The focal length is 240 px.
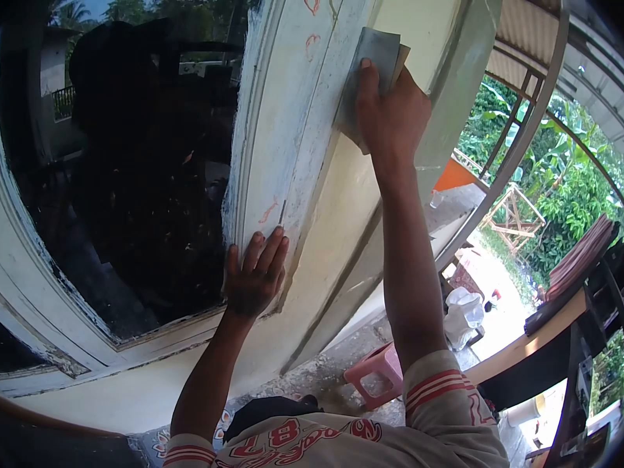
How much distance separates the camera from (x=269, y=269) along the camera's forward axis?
36.8 centimetres

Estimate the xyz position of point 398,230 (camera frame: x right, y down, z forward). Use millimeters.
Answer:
(101, -4, 268)

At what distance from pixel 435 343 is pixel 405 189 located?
0.691 ft

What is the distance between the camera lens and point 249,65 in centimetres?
18.0

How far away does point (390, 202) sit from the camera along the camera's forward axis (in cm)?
25.7

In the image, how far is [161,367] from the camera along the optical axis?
404mm

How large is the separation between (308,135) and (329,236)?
0.769ft

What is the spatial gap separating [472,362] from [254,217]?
2558 mm

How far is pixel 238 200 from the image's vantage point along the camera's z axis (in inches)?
11.45

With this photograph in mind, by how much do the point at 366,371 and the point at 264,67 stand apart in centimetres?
165.4

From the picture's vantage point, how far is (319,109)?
25.6 cm

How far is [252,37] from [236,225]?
237mm

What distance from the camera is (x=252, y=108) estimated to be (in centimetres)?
21.2

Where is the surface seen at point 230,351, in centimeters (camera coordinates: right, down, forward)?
(-13.9, 20.3, 36.0)

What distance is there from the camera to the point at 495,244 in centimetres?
444.6

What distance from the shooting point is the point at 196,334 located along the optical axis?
16.92 inches

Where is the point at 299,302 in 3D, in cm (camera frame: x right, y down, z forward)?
(-3.3, 18.3, 62.1)
